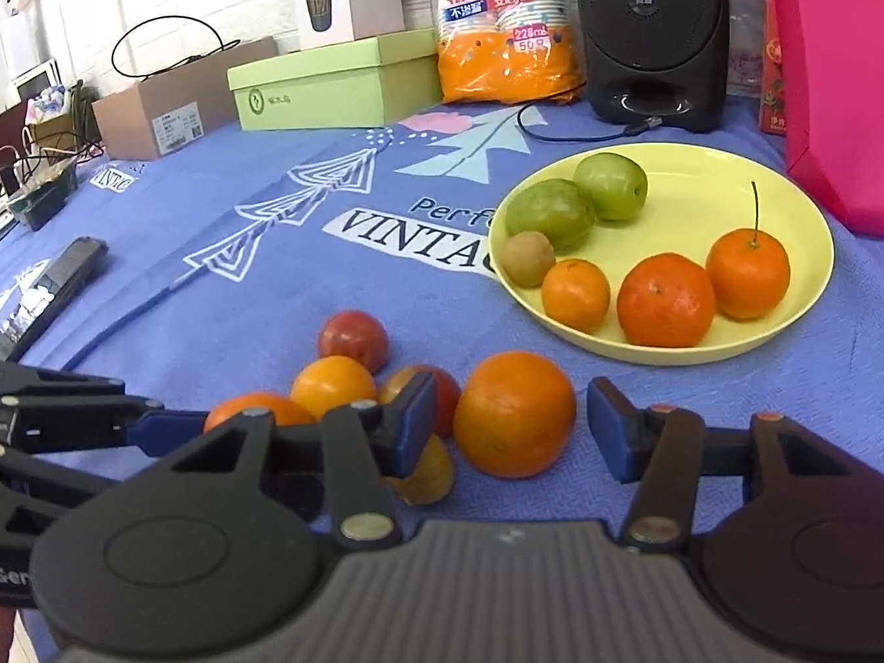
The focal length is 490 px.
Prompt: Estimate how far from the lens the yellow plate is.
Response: Around 29.0 cm

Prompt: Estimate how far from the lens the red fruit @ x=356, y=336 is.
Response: Around 20.1 cm

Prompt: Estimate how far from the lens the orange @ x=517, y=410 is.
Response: Around 14.4 cm

